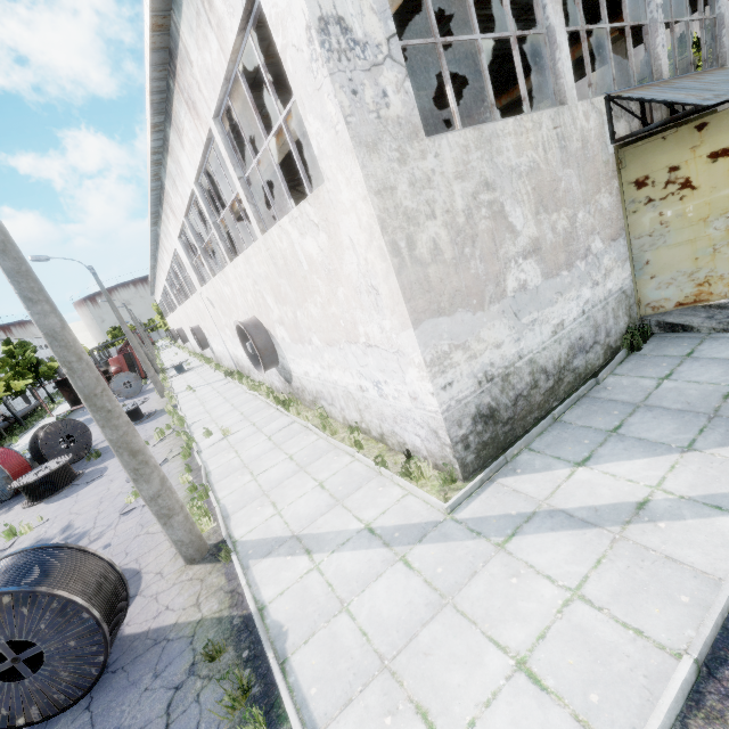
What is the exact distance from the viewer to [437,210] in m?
5.59

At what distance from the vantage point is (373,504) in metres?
6.69

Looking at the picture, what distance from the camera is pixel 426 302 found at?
18.4ft

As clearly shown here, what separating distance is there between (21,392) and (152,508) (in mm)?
39653

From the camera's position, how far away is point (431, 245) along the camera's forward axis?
557 centimetres

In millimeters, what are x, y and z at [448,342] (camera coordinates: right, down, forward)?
(1356, -360, 5902)

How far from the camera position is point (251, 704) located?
13.7ft

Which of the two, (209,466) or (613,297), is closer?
(613,297)

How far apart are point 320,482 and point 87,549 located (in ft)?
13.4

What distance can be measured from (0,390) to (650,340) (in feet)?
131

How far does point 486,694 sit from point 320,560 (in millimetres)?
3004

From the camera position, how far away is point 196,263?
18406mm

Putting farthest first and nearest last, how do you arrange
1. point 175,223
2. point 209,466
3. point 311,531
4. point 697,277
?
1. point 175,223
2. point 209,466
3. point 697,277
4. point 311,531

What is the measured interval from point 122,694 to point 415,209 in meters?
7.83

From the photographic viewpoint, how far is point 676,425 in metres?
5.84

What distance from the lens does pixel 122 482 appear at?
40.3ft

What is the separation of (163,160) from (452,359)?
550 inches

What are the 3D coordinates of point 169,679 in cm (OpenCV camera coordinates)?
(-260, 419, 485)

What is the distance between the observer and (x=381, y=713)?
3664 millimetres

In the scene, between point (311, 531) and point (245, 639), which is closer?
point (245, 639)

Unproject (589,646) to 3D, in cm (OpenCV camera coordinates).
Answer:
(220, 276, 357)

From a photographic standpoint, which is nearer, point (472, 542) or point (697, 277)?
point (472, 542)

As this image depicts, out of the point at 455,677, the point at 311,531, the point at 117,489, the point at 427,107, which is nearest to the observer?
the point at 455,677
